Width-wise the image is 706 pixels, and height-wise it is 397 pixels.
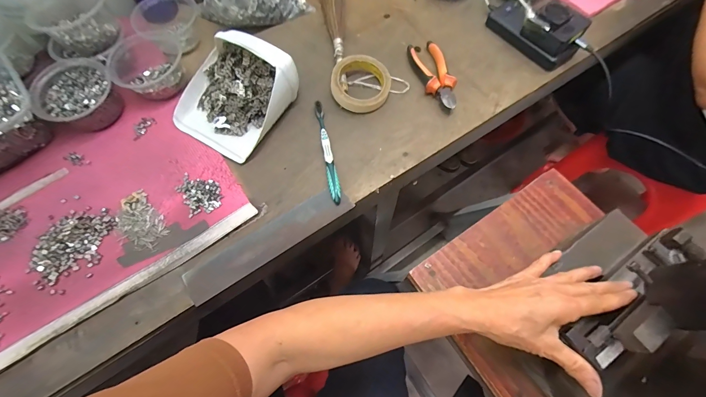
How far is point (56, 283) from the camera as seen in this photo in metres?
0.42

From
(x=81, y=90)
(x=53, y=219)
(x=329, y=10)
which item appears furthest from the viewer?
(x=329, y=10)

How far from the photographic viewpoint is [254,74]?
49.5cm

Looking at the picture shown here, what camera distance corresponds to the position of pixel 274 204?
465 millimetres

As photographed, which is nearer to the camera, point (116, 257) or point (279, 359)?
point (279, 359)

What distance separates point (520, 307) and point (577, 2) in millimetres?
613

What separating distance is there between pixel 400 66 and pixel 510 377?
19.56 inches

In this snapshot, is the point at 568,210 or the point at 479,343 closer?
the point at 479,343

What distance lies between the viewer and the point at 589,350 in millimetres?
297

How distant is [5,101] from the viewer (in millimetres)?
500

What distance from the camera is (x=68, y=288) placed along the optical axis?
1.360ft

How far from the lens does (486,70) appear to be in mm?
550

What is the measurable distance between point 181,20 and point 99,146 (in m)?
0.31

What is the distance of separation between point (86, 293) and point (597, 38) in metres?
0.90

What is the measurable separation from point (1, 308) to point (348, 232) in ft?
2.36

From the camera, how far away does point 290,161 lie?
493 millimetres

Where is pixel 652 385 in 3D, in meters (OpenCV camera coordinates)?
(0.305, 0.191, 0.320)

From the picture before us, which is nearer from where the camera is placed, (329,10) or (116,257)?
(116,257)

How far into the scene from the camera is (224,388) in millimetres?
253

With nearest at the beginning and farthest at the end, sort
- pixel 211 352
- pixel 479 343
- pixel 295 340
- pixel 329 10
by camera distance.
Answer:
pixel 211 352 < pixel 295 340 < pixel 479 343 < pixel 329 10

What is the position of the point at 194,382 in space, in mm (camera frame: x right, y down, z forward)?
(-125, 145, 248)

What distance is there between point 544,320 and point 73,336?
0.55 metres

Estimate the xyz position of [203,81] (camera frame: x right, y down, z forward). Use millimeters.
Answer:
(-243, -190, 511)
